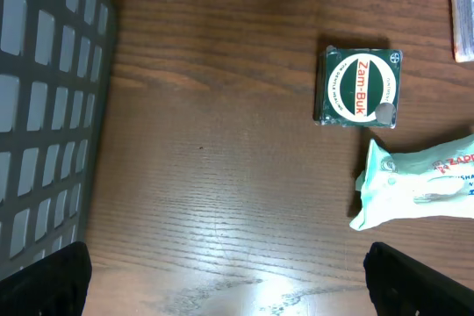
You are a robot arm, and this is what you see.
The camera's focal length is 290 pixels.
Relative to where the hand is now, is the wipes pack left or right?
It's right for the wipes pack.
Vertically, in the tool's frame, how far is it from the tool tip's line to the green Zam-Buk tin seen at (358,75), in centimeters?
Move 3.1 cm up.
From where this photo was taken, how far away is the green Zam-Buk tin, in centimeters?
The depth is 23.1 cm.
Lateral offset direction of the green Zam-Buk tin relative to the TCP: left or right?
It's right for the green Zam-Buk tin.
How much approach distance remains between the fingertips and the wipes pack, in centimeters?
12.3 cm forward.
